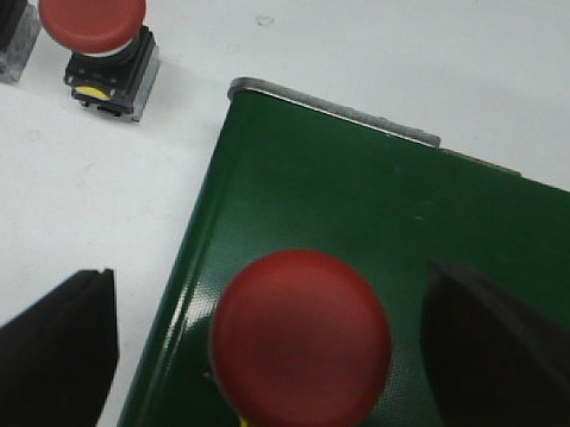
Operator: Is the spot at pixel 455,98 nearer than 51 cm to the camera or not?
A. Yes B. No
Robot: A
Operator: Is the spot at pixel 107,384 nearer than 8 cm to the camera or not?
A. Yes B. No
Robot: B
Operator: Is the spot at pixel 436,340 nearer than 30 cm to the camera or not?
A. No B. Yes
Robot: B
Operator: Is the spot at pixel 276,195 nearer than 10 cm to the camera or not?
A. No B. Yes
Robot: A
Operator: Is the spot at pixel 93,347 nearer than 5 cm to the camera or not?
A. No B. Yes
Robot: A
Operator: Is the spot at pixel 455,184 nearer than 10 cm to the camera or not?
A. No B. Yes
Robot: A
